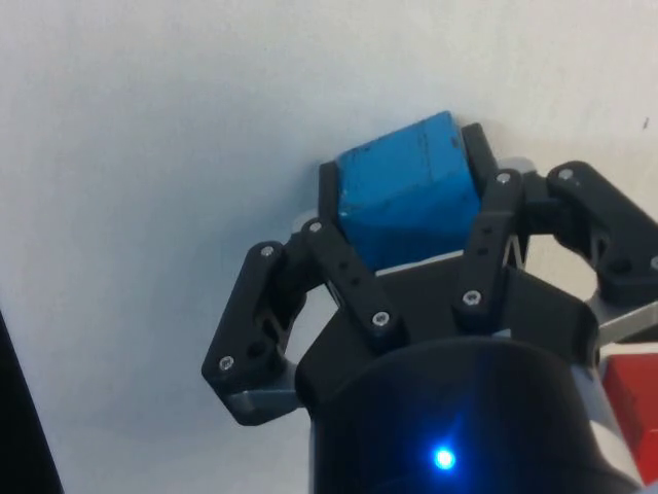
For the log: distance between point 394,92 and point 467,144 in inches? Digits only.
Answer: 1.4
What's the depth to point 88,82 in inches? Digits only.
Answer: 9.9
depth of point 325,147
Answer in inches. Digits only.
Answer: 10.4
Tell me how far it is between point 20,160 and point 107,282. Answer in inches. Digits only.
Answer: 2.8
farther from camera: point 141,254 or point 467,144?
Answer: point 141,254
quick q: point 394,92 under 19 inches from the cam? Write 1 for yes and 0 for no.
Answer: 1
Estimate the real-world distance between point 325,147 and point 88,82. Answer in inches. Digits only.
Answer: 3.8
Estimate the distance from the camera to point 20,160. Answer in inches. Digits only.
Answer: 10.8
